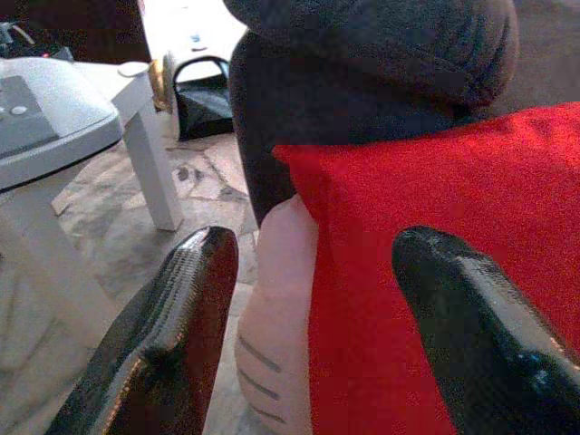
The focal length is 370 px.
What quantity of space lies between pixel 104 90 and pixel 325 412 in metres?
0.512

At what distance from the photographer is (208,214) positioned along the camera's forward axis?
2.804 ft

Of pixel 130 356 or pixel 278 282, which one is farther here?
pixel 278 282

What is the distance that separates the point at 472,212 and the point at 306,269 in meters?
0.170

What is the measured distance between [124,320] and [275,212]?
355mm

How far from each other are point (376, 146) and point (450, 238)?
229 millimetres

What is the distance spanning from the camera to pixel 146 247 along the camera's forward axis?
2.601 feet

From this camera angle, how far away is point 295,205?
1.276 feet

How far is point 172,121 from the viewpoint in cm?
102.8

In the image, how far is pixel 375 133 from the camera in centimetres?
34.4

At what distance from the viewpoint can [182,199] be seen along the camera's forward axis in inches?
34.93

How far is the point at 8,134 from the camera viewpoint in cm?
34.8

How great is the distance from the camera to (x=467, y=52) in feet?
0.889

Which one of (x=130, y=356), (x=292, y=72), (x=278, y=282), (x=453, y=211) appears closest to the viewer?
(x=130, y=356)

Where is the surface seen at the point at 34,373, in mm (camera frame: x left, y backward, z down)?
(431, -608, 260)

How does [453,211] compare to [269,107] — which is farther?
[269,107]

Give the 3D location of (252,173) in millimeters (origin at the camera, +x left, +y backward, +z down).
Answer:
(49, -438, -53)

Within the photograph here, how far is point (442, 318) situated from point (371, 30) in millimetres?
246

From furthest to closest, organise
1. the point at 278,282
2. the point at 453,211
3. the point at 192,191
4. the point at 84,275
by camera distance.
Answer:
the point at 192,191 > the point at 84,275 > the point at 278,282 > the point at 453,211

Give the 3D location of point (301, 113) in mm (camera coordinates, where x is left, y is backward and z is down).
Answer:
(-7, -348, -99)

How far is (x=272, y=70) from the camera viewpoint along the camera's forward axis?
32.5 cm

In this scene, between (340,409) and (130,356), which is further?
(340,409)

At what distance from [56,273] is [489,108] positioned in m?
0.515
